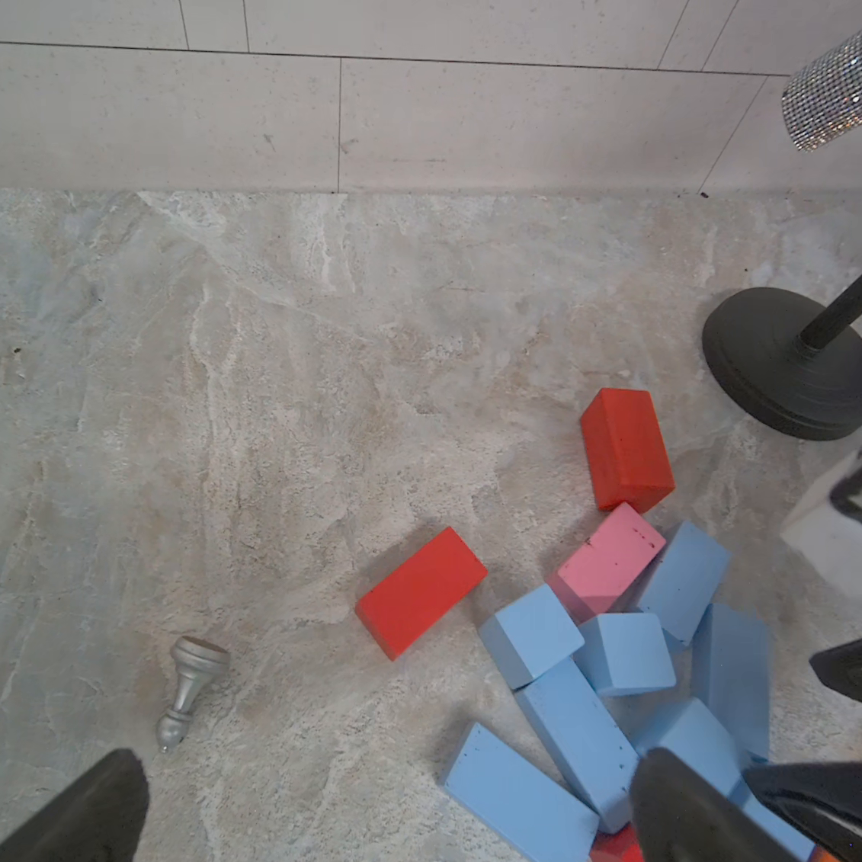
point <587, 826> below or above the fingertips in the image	Below.
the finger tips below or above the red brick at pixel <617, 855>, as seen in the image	Above.
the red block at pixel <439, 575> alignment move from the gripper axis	2.2 cm to the right / 5.9 cm down.
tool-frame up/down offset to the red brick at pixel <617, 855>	11.6 cm down.
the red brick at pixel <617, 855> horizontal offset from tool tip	8.5 cm to the right.
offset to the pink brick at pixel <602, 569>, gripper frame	10.3 cm to the right / 6.4 cm down / 14.1 cm forward.
